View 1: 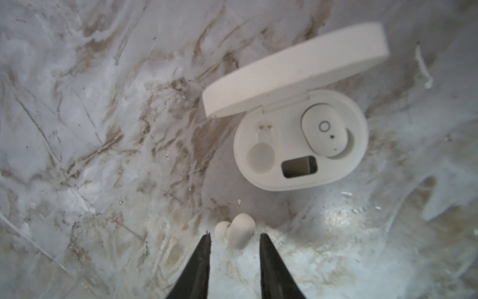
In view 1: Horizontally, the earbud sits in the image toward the right.
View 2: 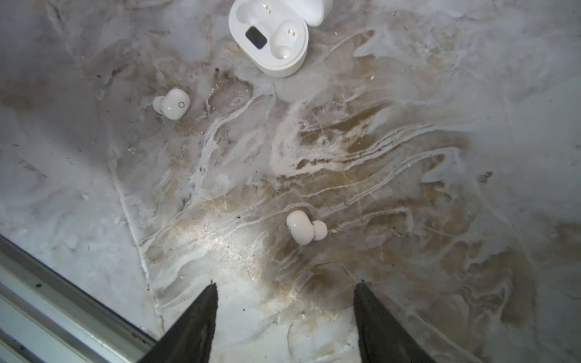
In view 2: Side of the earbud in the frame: left.
